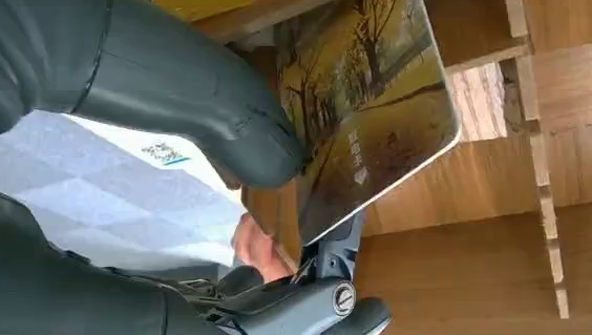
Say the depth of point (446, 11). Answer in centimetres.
13.0 cm.
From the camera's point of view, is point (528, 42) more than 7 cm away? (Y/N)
Y.
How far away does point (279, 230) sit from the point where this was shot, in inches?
7.0 in.
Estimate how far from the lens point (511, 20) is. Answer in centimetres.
11.3 cm.
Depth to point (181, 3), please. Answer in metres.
0.141 m.
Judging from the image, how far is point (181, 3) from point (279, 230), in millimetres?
88 mm.
